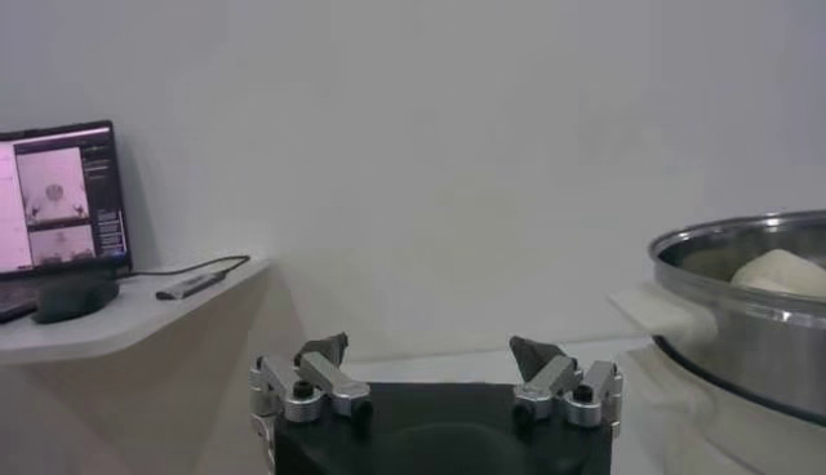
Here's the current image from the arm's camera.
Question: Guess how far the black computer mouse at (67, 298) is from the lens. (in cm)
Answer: Looks like 47 cm.

